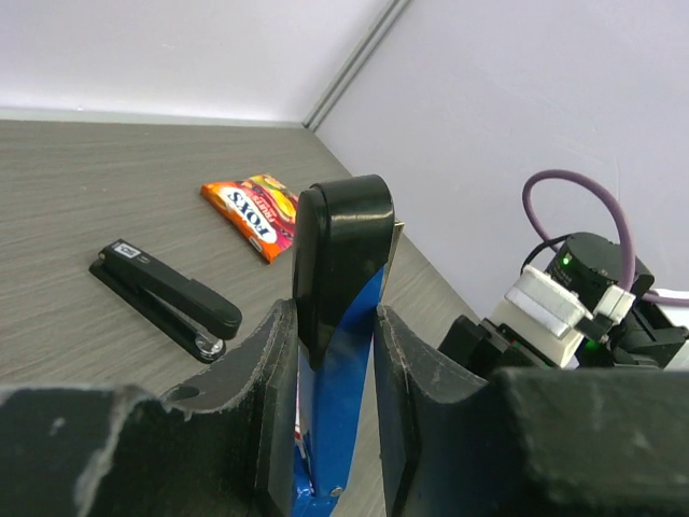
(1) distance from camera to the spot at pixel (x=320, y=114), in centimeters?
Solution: 97.5 cm.
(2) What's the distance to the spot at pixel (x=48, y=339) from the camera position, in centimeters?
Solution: 33.9 cm.
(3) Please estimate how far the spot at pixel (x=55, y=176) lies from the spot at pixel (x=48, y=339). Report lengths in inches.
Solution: 7.8 in.
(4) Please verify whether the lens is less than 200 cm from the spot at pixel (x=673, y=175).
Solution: Yes.
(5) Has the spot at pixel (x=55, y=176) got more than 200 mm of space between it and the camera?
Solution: Yes.
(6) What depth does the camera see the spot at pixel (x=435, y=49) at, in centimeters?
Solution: 83.5 cm.
